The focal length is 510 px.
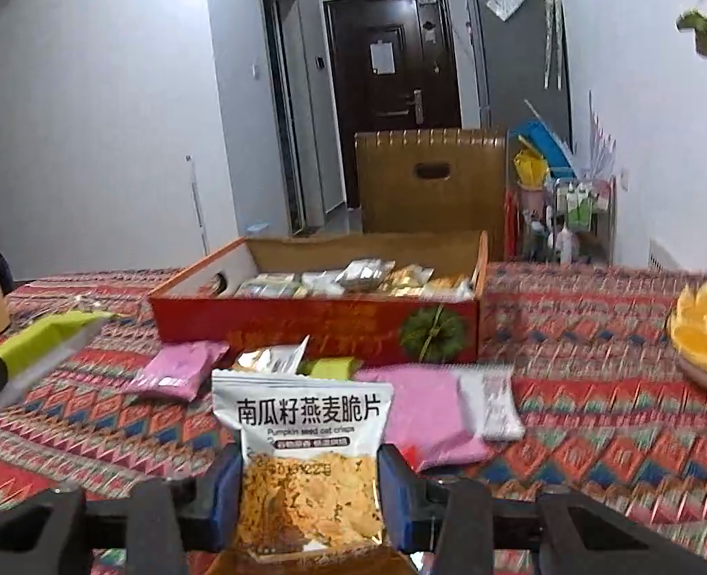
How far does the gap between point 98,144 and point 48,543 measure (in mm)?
3515

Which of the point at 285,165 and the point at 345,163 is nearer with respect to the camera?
the point at 285,165

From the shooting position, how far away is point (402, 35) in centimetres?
437.4

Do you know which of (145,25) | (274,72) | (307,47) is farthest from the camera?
(307,47)

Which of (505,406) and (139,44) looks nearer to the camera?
(505,406)

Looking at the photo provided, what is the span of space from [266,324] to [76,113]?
330.7cm

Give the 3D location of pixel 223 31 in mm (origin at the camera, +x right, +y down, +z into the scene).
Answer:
(-753, -1581, 2757)

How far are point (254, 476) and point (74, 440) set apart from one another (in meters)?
0.342

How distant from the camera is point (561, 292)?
23.39 inches

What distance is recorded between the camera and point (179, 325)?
49.3cm

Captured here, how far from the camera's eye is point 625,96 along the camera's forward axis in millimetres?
1576

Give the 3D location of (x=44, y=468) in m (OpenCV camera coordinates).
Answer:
(-0.246, 0.141, 0.333)

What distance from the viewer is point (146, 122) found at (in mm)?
2879

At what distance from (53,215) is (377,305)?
3.683m

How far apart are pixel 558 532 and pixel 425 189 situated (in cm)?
124.7

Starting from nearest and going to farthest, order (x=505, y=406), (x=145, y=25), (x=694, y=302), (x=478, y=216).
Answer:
(x=505, y=406), (x=694, y=302), (x=478, y=216), (x=145, y=25)

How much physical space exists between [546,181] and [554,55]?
1.021 m

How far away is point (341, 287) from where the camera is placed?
0.611m

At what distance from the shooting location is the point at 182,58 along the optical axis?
2684 mm

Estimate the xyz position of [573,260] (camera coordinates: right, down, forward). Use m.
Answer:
(0.940, -0.130, 2.031)

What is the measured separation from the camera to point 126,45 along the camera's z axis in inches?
107.11

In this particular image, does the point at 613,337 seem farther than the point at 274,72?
No

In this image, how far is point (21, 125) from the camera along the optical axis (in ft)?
10.194
